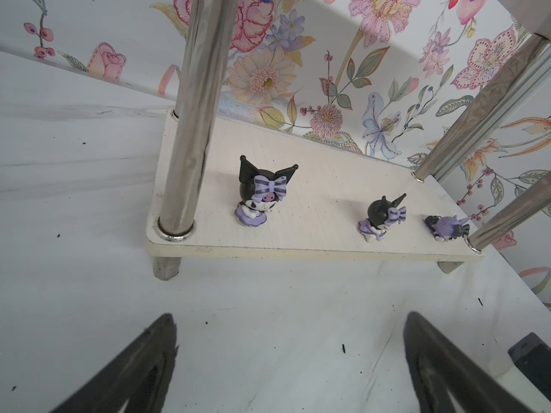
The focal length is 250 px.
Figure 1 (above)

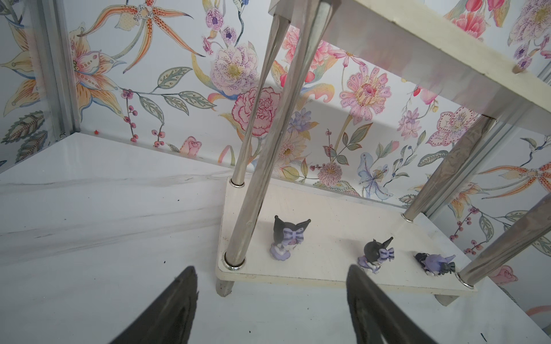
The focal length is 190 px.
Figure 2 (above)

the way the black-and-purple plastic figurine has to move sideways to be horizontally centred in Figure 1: left.
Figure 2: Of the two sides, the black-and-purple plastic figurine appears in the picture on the right.
